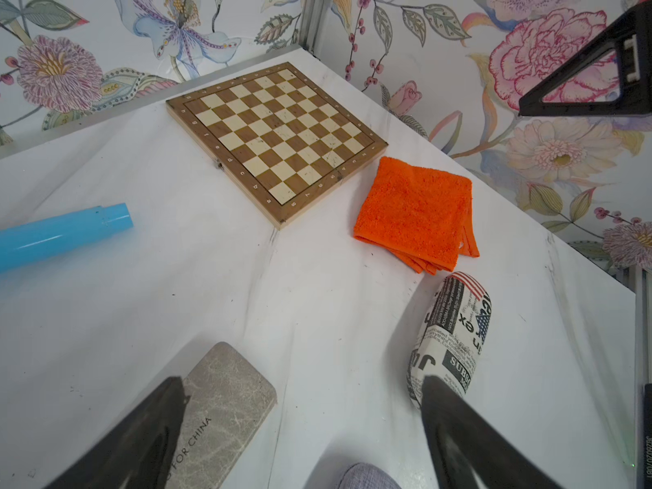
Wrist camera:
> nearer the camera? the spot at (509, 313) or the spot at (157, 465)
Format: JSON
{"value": "spot at (157, 465)"}
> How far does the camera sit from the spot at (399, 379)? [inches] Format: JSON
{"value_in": 11.4}
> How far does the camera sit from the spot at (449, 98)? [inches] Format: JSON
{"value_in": 20.6}
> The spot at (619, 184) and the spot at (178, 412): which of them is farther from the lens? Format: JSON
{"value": "spot at (619, 184)"}
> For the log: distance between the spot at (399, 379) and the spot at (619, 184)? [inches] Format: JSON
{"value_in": 18.6}
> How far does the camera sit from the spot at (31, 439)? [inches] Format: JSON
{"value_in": 7.2}
